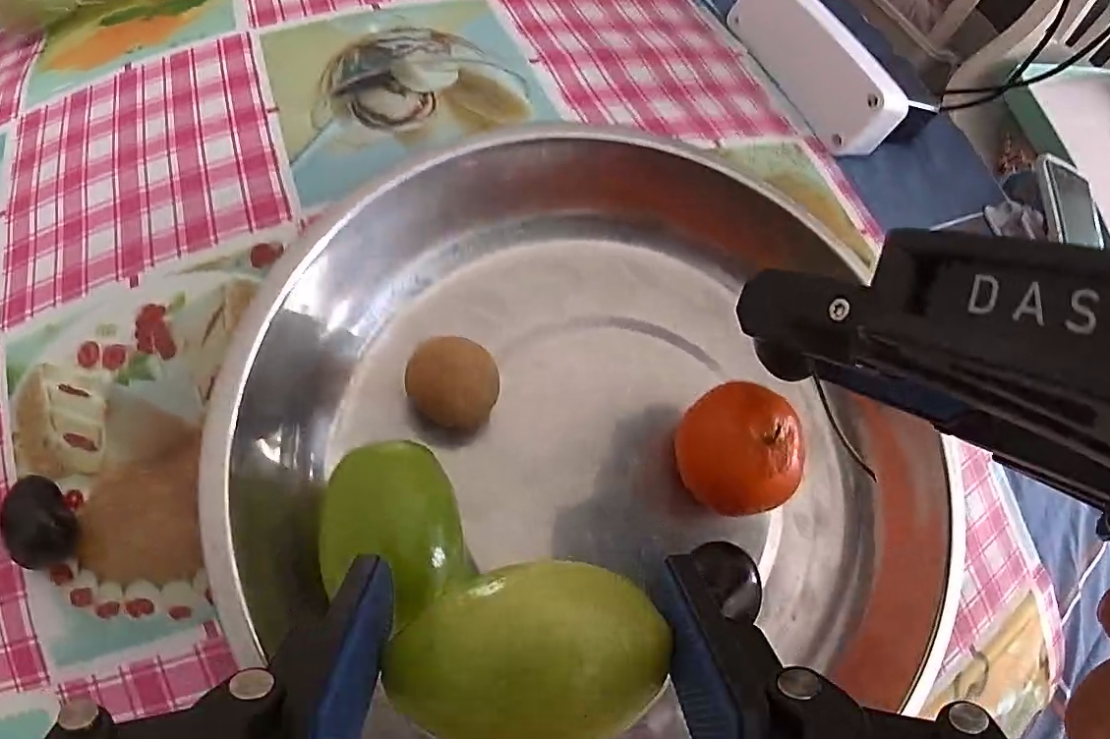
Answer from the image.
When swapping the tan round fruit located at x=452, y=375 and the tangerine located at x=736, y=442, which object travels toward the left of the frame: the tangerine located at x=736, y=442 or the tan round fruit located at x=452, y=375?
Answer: The tangerine
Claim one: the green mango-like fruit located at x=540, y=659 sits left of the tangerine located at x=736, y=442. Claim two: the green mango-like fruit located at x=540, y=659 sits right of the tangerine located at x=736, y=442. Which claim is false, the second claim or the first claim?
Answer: The second claim
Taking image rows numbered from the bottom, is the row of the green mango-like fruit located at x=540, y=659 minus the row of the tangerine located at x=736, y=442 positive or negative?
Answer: Negative
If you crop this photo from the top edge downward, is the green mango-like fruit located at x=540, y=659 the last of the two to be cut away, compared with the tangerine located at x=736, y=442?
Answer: Yes
